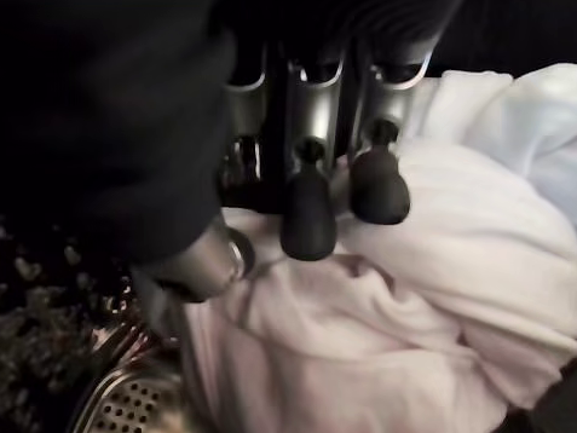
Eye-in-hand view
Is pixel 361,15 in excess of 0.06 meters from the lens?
yep
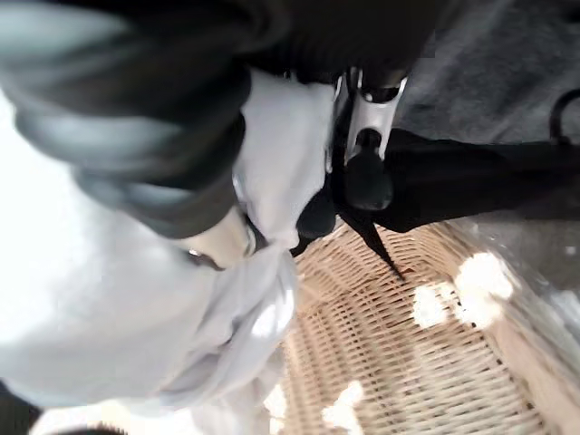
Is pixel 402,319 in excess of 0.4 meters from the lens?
nope
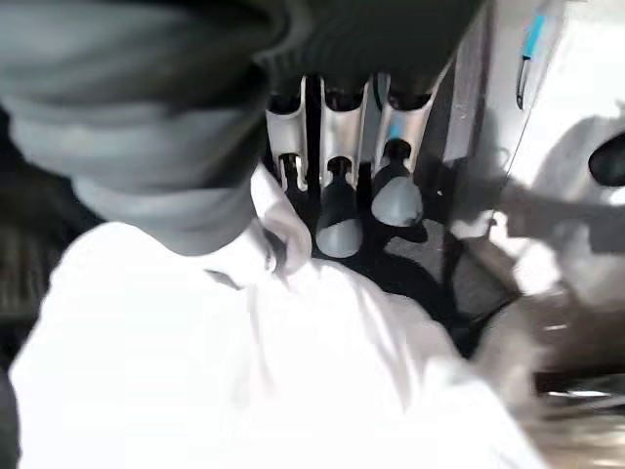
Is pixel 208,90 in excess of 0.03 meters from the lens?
yep
